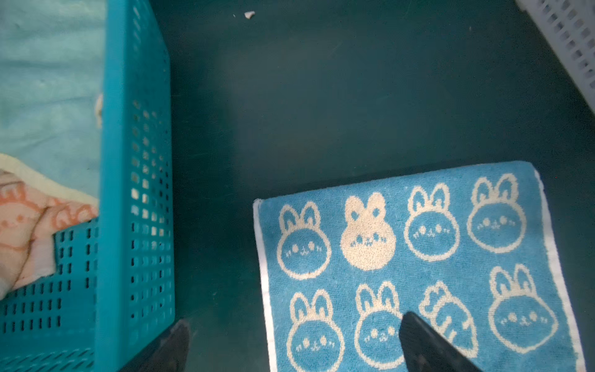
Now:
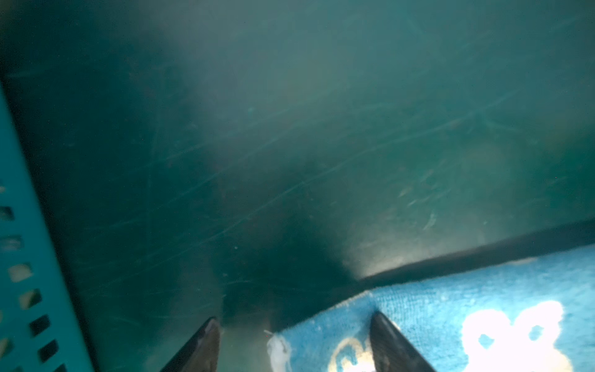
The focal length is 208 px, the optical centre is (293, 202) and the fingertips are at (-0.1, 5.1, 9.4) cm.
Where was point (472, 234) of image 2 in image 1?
[348, 172]
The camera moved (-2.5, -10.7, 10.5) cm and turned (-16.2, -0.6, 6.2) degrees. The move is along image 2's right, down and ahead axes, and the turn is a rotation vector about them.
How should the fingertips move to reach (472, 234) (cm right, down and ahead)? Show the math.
In image 1: (348, 172)
Lens distortion: small
With the camera's turn undone = (348, 172) rotated by (16.2, 0.6, -6.2) degrees = (348, 101)
Parallax in y = 101 − 234 = -133 px
Pixels from centre = 101 − 202 = -101 px
Depth = (focal length × move down − pixels from centre × move ahead) ÷ parallax = (208 × (-10.7) − (-101) × 10.5) ÷ (-133) = (-2225.6 − (-1060.5)) ÷ (-133) = -1165.1 ÷ (-133) = 8.8 cm
Right of the camera ≈ 7.6 cm
Down from the camera ≈ 1.2 cm
Offset = (right, down, depth) − fingertips = (7.6, 1.2, 8.8) − (-0.1, 5.1, 9.4) = (7.7, -3.9, -0.6) cm
If I closed now, would that point be between the fingertips? no
